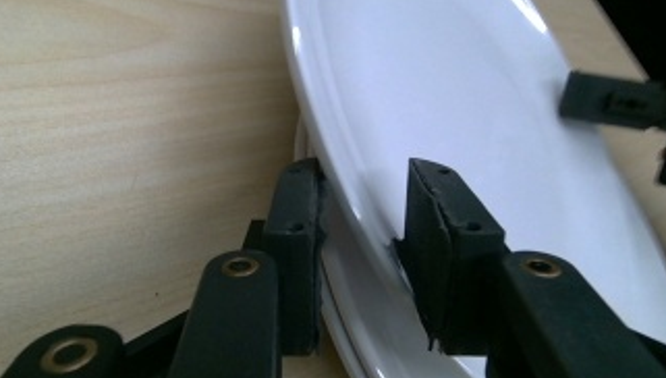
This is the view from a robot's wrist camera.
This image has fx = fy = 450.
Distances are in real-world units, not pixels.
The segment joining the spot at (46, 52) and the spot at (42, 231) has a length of 2.0 inches.
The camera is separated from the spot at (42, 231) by 4.0 inches.
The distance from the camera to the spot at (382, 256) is 3.8 inches.
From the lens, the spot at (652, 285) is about 8.4 inches away.
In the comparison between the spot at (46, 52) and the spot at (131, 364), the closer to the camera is the spot at (131, 364).
